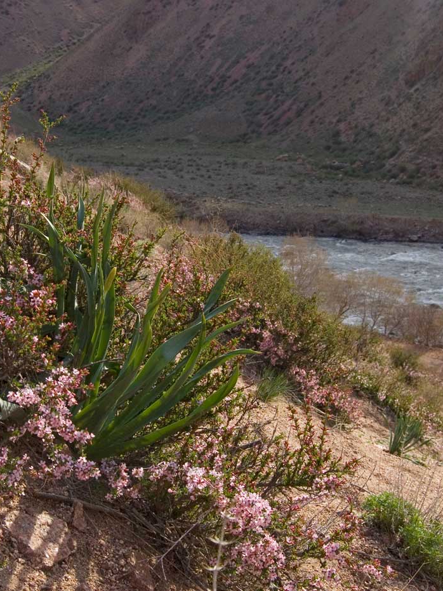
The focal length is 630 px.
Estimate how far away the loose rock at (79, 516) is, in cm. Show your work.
Endpoints: (77, 499), (84, 532)
Physical size ≈ 13.6 cm
Size in pixels = √((84 − 77)² + (532 − 499)²) = 34 px
Depth = focal length × physical size / size in pixels = 630 × 13.6 / 34 = 252.0 cm
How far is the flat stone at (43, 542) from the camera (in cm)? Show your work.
Endpoints: (4, 529), (69, 529)
Physical size ≈ 24.7 cm
Size in pixels = 69 − 4 = 65 px
Depth = focal length × physical size / size in pixels = 630 × 24.7 / 65 = 239.4 cm
